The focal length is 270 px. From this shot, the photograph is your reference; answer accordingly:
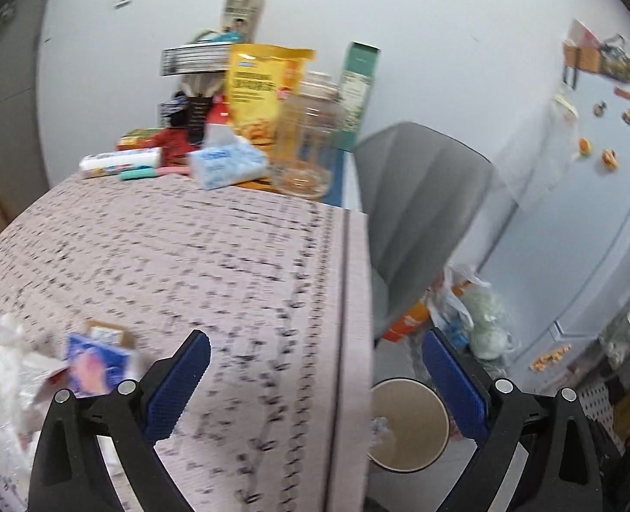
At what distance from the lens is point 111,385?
0.145 m

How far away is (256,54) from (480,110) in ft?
2.455

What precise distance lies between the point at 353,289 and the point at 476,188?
42.2 cm

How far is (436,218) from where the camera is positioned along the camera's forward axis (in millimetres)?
617

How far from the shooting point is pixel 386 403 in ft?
2.096

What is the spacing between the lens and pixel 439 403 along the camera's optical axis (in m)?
0.528

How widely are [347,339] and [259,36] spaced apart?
0.923 m

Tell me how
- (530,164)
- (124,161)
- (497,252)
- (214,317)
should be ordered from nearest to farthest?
(214,317), (124,161), (530,164), (497,252)

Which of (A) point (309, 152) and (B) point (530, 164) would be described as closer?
(A) point (309, 152)

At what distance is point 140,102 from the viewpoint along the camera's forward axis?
0.787 m

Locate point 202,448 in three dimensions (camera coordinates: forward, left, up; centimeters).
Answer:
(15.4, 8.8, -15.0)

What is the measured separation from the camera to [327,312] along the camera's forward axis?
0.292 meters

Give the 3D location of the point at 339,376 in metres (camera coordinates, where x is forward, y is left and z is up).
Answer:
(0.234, -0.023, -0.114)

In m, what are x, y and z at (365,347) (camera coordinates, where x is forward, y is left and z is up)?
(0.265, -0.053, -0.096)

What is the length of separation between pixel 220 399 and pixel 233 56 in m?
0.660

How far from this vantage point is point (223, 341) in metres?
0.236

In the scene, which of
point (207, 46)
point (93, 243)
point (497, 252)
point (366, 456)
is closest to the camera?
point (366, 456)

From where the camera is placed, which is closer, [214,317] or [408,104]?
[214,317]

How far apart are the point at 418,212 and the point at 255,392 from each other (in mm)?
642

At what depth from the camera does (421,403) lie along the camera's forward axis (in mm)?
576

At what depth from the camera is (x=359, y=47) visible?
1.948ft

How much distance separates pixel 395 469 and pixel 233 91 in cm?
89.7
